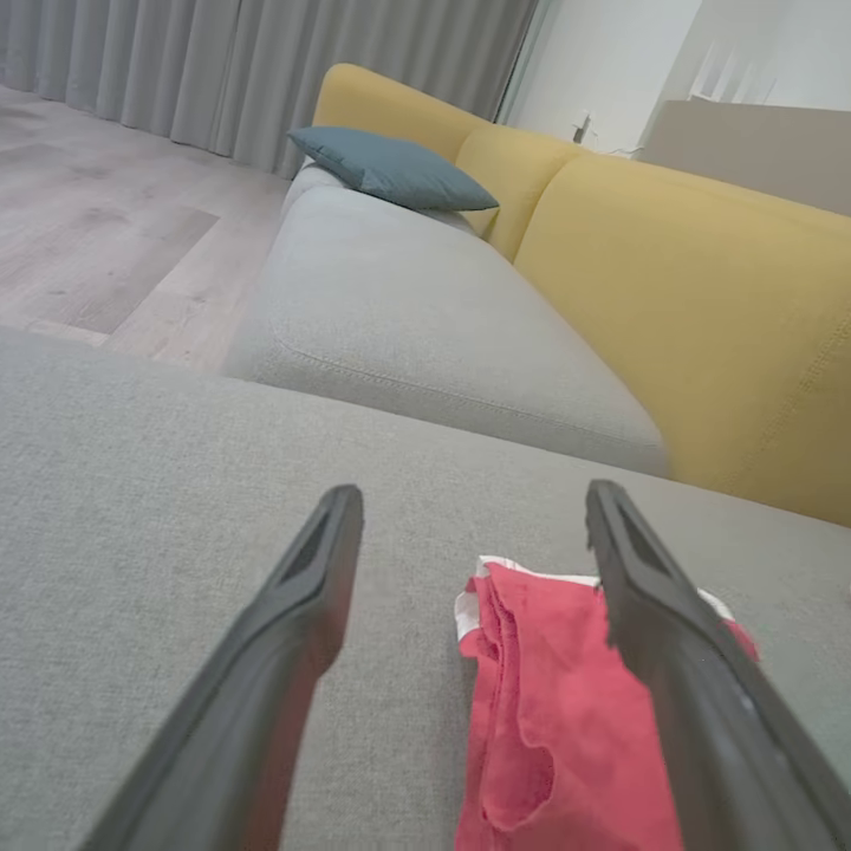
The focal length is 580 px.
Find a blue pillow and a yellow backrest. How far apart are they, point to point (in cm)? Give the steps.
Blue pillow: at (392, 170), depth ≈ 156.7 cm
Yellow backrest: at (754, 320), depth ≈ 74.4 cm
Difference across the image ≈ 83.2 cm
Depth difference = 156.7 - 74.4 = 82.3 cm
Total distance = √(difference across the image² + depth difference²) = √(83.2² + 82.3²) = 117.0 cm
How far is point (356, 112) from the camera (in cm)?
255.4
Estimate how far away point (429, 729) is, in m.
0.224
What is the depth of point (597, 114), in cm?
211.0
